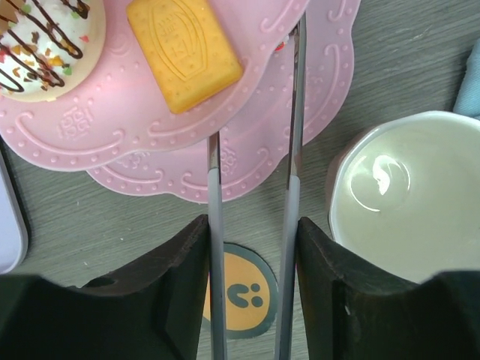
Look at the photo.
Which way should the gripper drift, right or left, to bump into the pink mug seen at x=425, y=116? Right
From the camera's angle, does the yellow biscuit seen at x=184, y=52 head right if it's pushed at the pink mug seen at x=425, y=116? Yes
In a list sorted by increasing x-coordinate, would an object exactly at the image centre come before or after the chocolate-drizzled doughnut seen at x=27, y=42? After
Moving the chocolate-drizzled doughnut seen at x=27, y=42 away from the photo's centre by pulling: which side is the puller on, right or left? Left
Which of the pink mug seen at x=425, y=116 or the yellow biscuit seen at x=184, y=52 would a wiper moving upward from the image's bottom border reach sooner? The pink mug
